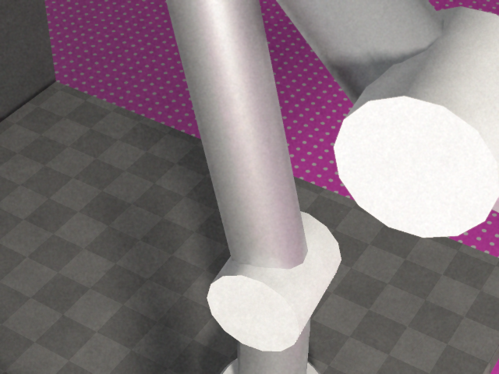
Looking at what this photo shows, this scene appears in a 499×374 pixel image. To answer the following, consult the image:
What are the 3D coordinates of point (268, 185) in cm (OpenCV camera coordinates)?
(1.5, -0.1, 79.1)

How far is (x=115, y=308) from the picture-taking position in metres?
1.120

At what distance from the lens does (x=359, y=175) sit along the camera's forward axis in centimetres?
52.5

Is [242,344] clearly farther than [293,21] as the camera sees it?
Yes

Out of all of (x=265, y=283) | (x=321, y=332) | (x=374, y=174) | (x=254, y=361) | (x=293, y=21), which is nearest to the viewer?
(x=374, y=174)

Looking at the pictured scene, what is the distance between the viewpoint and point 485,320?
3.645ft

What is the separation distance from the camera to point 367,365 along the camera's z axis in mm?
1062

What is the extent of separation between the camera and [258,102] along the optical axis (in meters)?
0.751

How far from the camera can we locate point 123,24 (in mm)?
2942

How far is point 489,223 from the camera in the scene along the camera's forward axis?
2.301 m

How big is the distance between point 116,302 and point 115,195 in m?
0.184

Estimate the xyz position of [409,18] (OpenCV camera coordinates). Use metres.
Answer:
(0.084, -0.089, 0.525)

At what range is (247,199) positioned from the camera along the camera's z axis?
2.609 feet

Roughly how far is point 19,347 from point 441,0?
2283mm

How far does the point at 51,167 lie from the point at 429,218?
2.829 feet

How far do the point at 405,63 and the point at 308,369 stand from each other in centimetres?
55.7

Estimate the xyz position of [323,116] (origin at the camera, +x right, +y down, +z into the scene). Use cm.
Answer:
(19.4, -18.4, 260.7)

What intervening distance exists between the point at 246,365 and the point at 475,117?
0.504 m

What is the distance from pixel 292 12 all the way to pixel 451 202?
14.1 centimetres

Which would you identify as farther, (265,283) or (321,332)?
(321,332)

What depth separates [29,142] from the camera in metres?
1.346

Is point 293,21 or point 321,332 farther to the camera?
point 321,332

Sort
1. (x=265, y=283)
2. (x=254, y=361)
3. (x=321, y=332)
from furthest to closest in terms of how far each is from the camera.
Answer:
(x=321, y=332) → (x=254, y=361) → (x=265, y=283)
